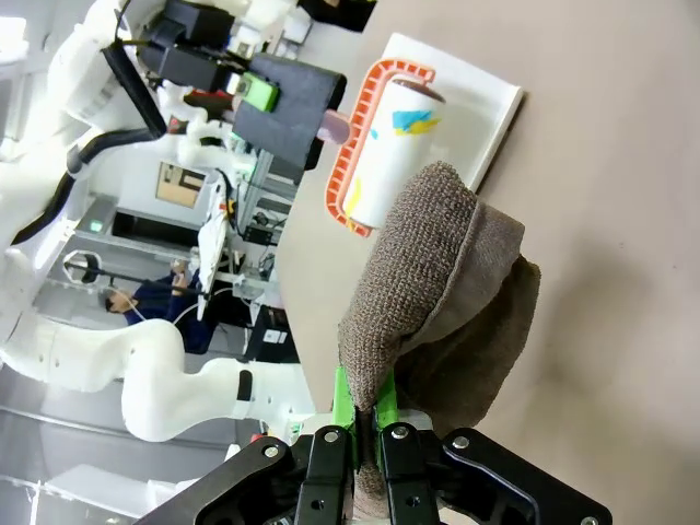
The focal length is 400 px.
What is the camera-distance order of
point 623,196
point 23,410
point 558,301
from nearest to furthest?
point 623,196 → point 558,301 → point 23,410

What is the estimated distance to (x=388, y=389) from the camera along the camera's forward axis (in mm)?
125

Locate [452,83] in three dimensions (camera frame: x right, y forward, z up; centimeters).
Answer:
(8.1, 28.7, 14.8)

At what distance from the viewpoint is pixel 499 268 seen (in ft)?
0.420

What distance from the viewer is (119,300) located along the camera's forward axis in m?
2.256

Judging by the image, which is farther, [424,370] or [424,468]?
[424,370]

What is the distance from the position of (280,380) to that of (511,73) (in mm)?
617

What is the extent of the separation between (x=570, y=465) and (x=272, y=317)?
2065 millimetres

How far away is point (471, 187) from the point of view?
304 millimetres

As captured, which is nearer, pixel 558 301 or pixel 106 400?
pixel 558 301

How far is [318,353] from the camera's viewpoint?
525 mm

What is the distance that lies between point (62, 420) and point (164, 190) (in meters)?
1.983

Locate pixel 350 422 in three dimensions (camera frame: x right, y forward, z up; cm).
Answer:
(0.0, 11.4, -4.6)

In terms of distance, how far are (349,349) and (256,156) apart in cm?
197.1

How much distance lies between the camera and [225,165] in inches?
73.88

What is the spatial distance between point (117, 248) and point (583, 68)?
497.8 cm

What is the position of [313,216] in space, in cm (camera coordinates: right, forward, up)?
(-6.0, 64.6, 8.9)

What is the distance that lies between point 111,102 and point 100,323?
371.9cm

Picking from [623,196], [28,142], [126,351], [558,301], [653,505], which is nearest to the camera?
[653,505]

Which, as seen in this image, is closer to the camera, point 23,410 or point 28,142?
point 23,410

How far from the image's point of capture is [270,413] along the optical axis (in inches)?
27.29

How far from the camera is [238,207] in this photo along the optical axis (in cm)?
196.3

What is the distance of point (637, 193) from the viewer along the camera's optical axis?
7.32 inches
